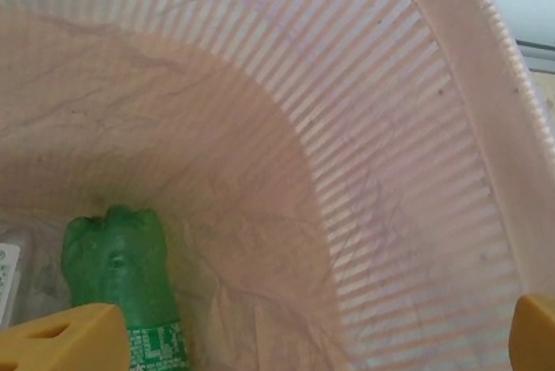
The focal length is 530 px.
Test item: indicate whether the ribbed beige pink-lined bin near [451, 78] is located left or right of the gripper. right
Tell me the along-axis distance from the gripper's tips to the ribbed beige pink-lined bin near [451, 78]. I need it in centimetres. 9.6
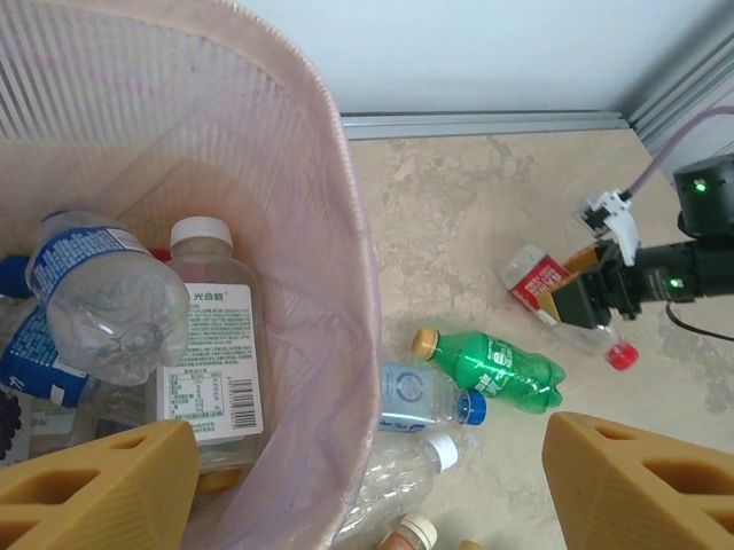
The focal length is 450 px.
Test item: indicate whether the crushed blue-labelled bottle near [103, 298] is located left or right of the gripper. left
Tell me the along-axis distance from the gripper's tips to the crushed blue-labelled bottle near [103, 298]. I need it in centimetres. 10.9
